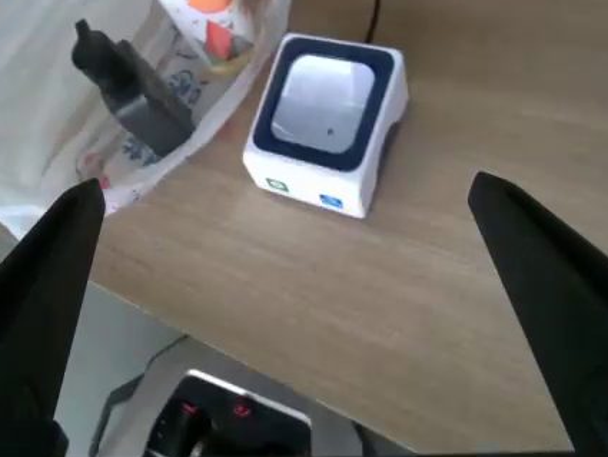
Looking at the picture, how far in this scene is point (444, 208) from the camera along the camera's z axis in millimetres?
367

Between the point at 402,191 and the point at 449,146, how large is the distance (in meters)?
0.051

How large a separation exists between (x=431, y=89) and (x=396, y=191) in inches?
3.64

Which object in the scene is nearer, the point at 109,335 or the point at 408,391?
the point at 408,391

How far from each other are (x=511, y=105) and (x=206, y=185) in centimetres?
25.4

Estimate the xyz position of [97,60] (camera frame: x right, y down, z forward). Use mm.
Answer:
(-143, -116, 306)

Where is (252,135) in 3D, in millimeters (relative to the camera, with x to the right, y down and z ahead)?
(-39, -70, 349)

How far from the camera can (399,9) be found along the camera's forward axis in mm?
424

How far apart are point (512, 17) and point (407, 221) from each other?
0.194 m

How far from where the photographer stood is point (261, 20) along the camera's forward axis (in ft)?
1.404

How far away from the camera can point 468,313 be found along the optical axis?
344 mm

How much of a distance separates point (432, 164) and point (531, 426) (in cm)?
19.1

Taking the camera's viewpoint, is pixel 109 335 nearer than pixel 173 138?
No

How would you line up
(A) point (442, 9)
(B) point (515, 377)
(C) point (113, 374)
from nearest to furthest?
(B) point (515, 377)
(A) point (442, 9)
(C) point (113, 374)

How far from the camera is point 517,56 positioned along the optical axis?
0.391 metres

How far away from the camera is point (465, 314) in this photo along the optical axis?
34.4 centimetres

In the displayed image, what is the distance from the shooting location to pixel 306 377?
0.352 m

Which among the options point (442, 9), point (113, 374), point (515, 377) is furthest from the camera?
point (113, 374)

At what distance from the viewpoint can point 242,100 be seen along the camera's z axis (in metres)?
0.429

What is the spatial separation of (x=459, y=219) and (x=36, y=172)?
1.258ft

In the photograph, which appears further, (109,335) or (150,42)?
(109,335)

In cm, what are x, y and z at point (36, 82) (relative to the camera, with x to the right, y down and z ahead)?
(-25.2, -13.8, 41.0)

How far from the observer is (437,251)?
359 millimetres
